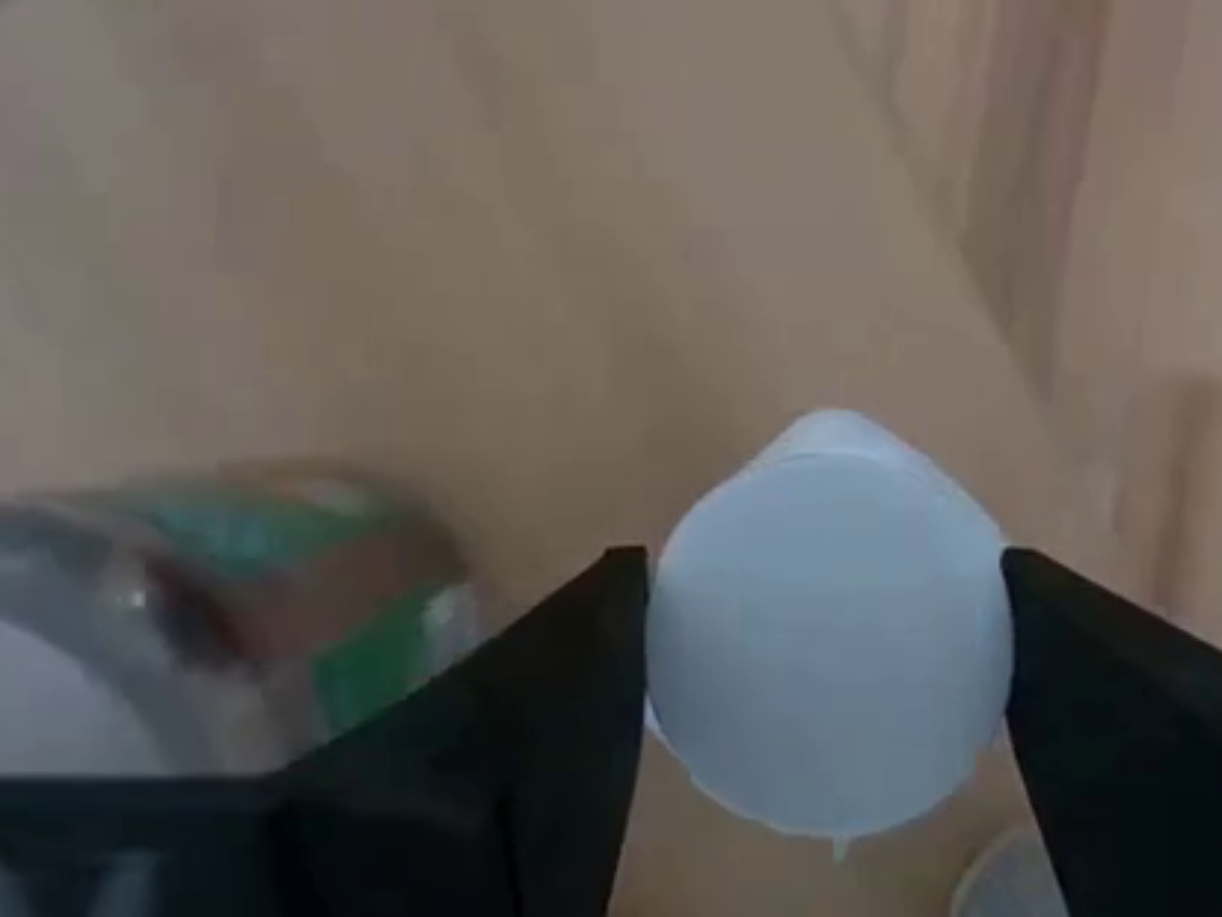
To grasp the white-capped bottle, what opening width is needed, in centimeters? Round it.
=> about 4 cm
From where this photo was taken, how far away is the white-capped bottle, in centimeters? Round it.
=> about 10 cm
